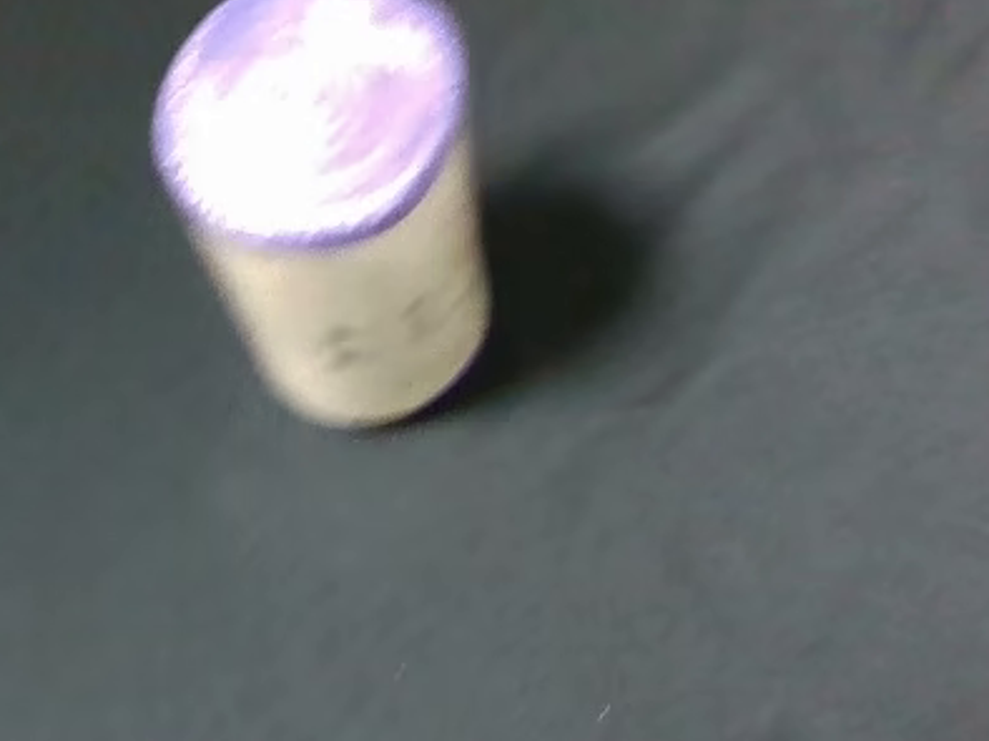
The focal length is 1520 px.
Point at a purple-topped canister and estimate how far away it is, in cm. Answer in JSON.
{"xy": [335, 192], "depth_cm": 31.9}
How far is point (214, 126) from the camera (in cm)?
32.3
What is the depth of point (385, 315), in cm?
35.8
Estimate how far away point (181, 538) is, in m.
0.42
